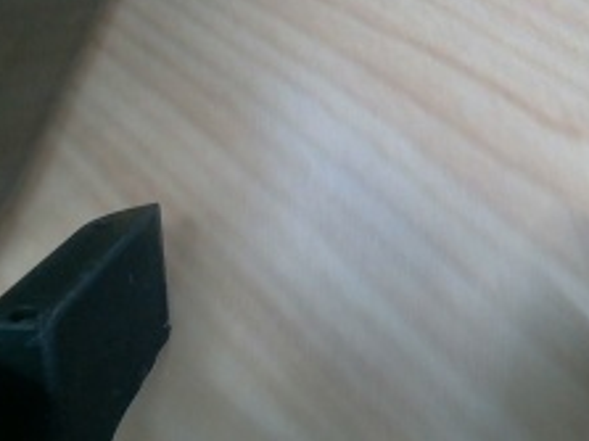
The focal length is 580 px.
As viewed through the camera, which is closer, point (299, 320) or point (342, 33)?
point (299, 320)

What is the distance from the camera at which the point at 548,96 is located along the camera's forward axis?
126 millimetres

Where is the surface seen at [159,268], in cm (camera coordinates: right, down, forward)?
(-2.0, 0.7, 8.8)

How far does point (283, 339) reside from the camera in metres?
0.10

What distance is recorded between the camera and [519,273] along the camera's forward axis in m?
0.11

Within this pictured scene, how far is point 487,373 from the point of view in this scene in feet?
0.32

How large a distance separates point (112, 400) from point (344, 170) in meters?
0.06

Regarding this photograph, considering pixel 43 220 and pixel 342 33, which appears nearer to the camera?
pixel 43 220

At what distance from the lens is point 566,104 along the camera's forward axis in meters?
0.12

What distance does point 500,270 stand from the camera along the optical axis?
10.7 cm

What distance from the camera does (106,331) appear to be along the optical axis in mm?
73

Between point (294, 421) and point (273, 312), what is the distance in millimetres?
19

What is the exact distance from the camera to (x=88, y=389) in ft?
0.23

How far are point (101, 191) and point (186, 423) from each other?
4.9cm

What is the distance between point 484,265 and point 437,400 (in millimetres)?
27

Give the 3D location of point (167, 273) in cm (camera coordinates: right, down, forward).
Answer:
(-2.3, 1.0, 10.9)

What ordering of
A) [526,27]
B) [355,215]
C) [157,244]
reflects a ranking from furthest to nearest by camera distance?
1. [526,27]
2. [355,215]
3. [157,244]

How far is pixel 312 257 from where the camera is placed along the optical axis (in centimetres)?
10.9

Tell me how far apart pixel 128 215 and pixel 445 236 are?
59 millimetres

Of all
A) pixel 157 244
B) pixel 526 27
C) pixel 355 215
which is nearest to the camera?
pixel 157 244

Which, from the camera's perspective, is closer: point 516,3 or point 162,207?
point 162,207

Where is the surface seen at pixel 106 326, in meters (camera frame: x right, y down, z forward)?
(-0.023, 0.013, 0.073)

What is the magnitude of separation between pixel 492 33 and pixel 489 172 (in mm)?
40
